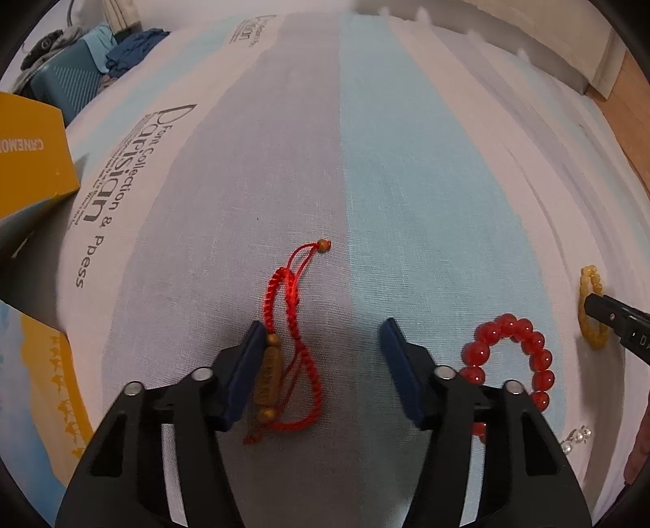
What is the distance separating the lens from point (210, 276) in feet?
0.423

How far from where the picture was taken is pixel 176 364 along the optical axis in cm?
10.5

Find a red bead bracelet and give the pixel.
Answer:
(516, 357)

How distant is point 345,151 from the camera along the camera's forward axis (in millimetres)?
180

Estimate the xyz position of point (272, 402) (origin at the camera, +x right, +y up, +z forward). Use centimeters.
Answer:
(-2.3, -6.0, 9.8)

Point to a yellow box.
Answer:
(28,158)

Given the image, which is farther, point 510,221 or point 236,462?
point 510,221

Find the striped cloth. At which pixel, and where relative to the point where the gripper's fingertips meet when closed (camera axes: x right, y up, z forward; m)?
(365, 170), offset (0.031, 0.105, 0.040)

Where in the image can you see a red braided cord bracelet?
(293, 321)

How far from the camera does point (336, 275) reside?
0.429 ft

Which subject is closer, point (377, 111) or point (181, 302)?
point (181, 302)

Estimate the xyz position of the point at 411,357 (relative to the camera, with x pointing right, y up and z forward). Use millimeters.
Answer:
(33, -33, 84)

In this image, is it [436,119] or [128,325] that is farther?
[436,119]

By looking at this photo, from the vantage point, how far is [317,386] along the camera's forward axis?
104 millimetres

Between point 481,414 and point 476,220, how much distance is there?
13.6cm

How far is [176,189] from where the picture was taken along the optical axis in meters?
0.161

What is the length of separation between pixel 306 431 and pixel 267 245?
100 mm

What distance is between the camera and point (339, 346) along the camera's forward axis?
114 mm

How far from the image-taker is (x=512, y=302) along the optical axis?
4.85 inches

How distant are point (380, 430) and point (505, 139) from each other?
33.0 centimetres

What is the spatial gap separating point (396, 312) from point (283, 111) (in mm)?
213
